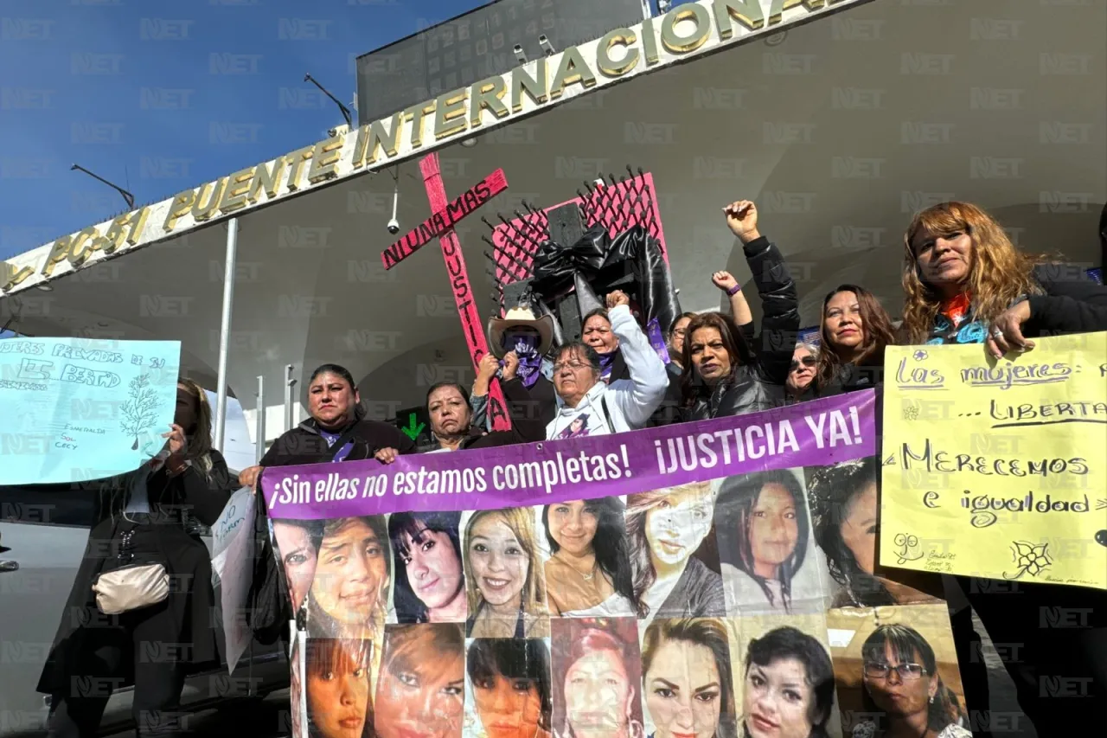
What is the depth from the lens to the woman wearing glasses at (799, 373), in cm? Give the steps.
Edge pixels: (801, 342), (800, 402)
Real size parallel to the image plane ~ 24.8 cm
Size in pixels = sqrt((801 - 800)**2 + (402 - 342)**2) = 60 px
Focal length ~ 730 px
Distance = focal length * real size / size in pixels = 730 * 24.8 / 60 = 301.7 cm
